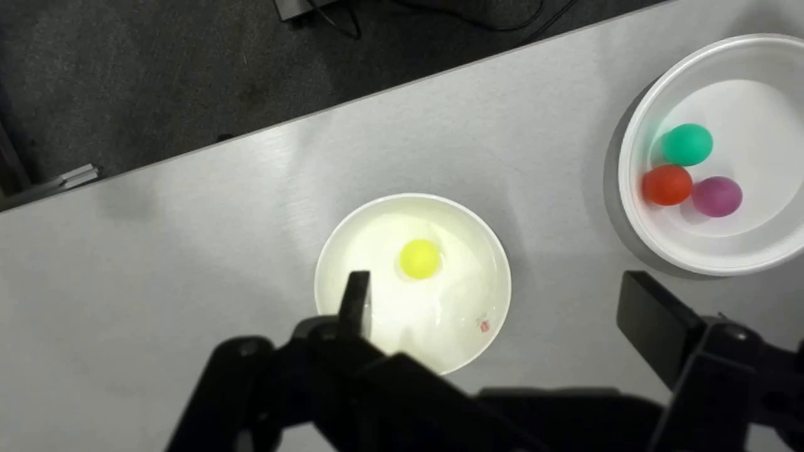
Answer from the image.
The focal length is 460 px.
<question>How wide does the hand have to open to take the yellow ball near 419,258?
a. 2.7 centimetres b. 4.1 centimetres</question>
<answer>b</answer>
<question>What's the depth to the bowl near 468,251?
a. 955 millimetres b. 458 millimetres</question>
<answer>b</answer>
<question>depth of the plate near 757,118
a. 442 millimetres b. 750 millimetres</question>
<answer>a</answer>
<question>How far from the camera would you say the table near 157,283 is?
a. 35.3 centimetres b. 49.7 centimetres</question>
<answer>b</answer>
